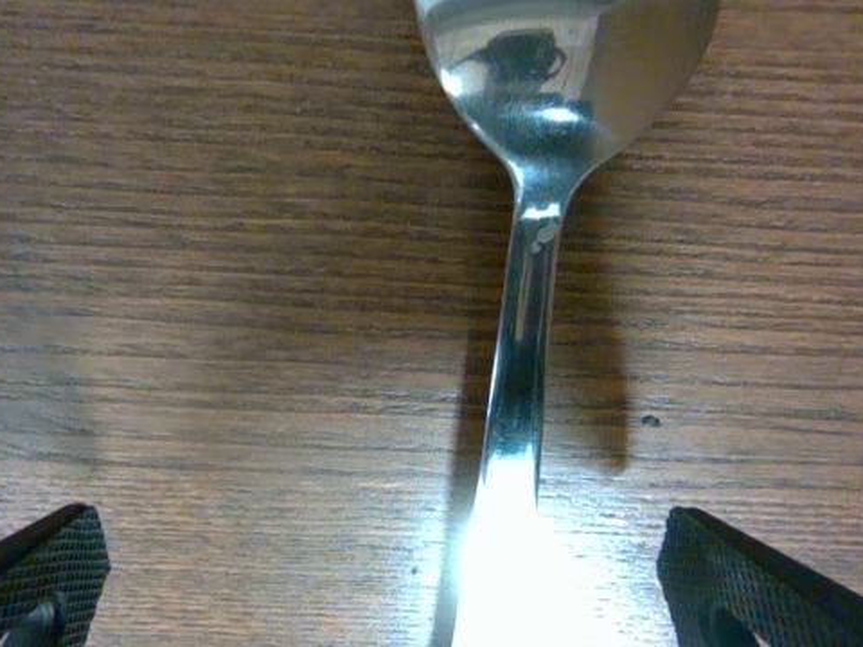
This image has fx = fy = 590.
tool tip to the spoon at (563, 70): 74mm
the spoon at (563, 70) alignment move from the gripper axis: 25mm to the right, then 69mm up
